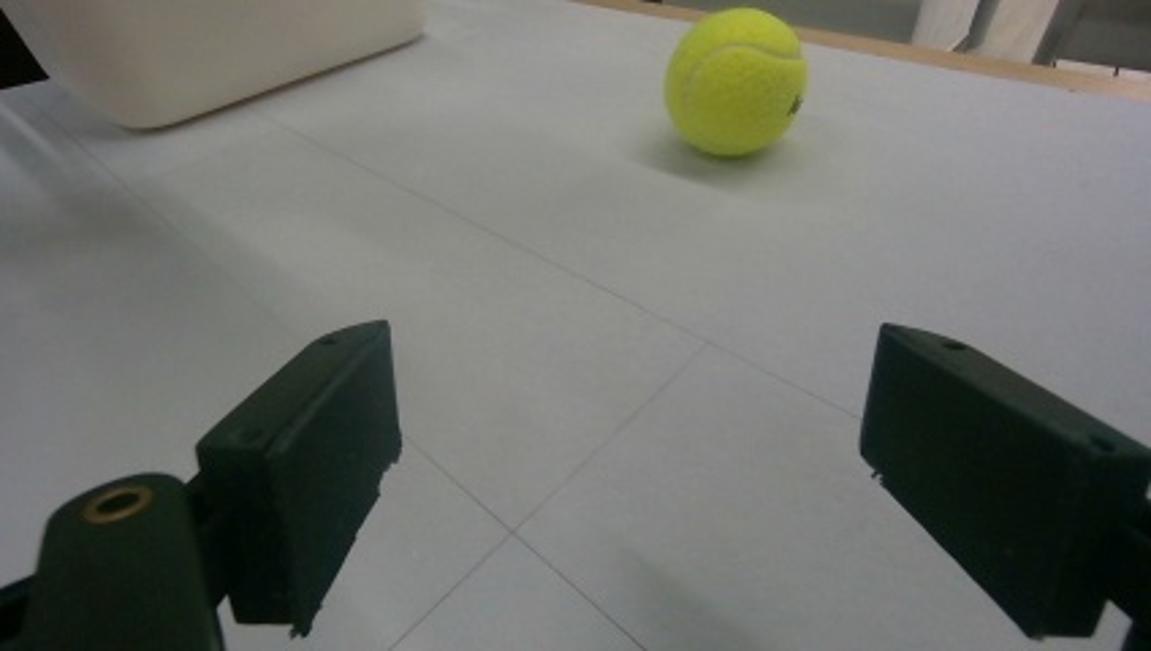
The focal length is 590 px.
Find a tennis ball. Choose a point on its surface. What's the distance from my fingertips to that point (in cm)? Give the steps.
Where the fingertips would meet: at (621, 359), depth ≈ 11.2 cm
Tennis ball: at (737, 69), depth ≈ 25.5 cm
Forward = object depth − fingertip depth = 25.5 − 11.2 = 14.3 cm
Right of the fingertips ≈ 6.2 cm
Down from the fingertips ≈ -11.7 cm
Straight-line distance = √(forward² + right² + down²) = √(14.3² + 6.2² + (-11.7)²) = 19.5 cm
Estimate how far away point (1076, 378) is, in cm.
18.2
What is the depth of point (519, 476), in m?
0.168
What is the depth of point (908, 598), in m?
0.137
